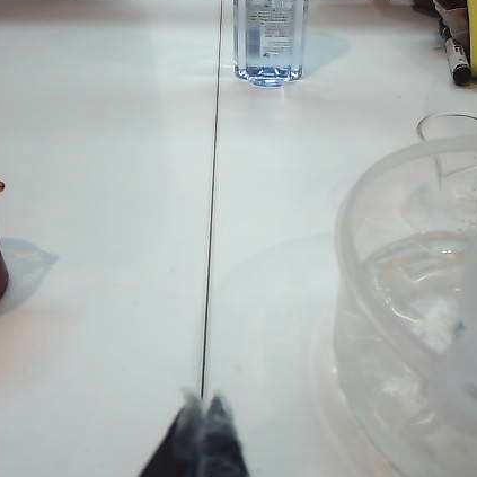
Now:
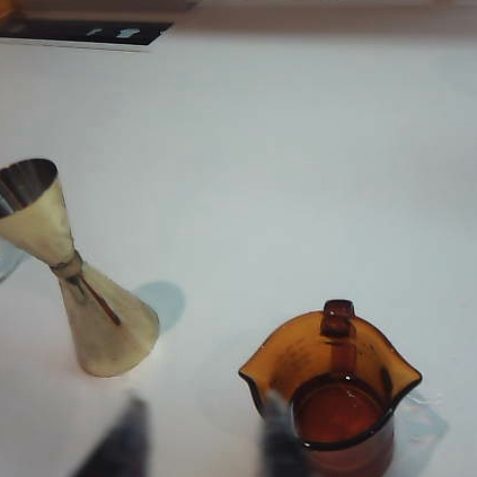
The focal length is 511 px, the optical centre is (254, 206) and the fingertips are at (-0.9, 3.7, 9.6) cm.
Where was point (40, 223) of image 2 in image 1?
out of view
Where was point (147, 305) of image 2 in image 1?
out of view
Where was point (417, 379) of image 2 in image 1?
[0, 185]
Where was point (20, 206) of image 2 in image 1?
out of view
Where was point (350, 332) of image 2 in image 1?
out of view
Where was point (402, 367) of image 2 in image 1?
out of view
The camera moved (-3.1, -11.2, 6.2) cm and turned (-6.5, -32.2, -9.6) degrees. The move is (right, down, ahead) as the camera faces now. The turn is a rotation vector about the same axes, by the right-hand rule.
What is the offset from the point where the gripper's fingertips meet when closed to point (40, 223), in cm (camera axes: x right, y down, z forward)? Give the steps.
Match in image 1: out of view, so can't triangulate
Depth ≈ 23.5 cm
Right of the camera = (x - centre x) * depth / focal length = (40 - 254) * 23.5 / 511 = -9.8 cm
Down from the camera = (y - centre y) * depth / focal length = (223 - 206) * 23.5 / 511 = 0.8 cm
From the fingertips = (right, down, depth) - fingertips = (-9.8, 0.8, 23.5) - (-0.9, 3.7, 9.6) = (-8.9, -2.9, 13.9) cm
Between the fingers? no
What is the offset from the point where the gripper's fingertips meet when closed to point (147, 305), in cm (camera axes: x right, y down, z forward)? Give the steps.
Match in image 1: out of view, so can't triangulate
Depth ≈ 31.9 cm
Right of the camera = (x - centre x) * depth / focal length = (147 - 254) * 31.9 / 511 = -6.7 cm
Down from the camera = (y - centre y) * depth / focal length = (305 - 206) * 31.9 / 511 = 6.2 cm
From the fingertips = (right, down, depth) - fingertips = (-6.7, 6.2, 31.9) - (-0.9, 3.7, 9.6) = (-5.8, 2.5, 22.3) cm
Between the fingers? no
